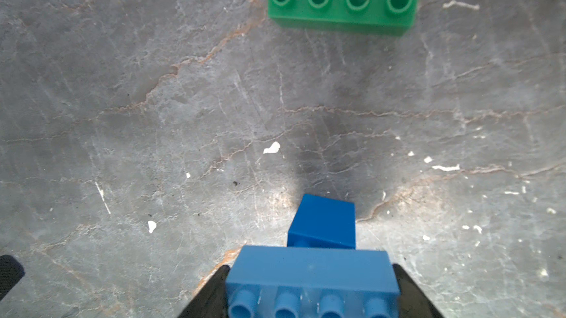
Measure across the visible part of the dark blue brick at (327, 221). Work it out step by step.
Actual span ≈ 3.3 cm
Edges: (292, 220), (355, 222)
Apparent span = √((355 - 292)² + (222 - 220)²) = 63 px
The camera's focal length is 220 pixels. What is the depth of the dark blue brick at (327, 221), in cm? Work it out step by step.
Distance = focal length × actual span / apparent span = 220 × 3.3 / 63 = 11.5 cm
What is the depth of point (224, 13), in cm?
12.3
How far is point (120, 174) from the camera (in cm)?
16.2
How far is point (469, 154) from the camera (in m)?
0.116
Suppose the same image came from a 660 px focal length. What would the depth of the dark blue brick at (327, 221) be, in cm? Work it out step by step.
Distance = focal length × actual span / apparent span = 660 × 3.3 / 63 = 34.6 cm
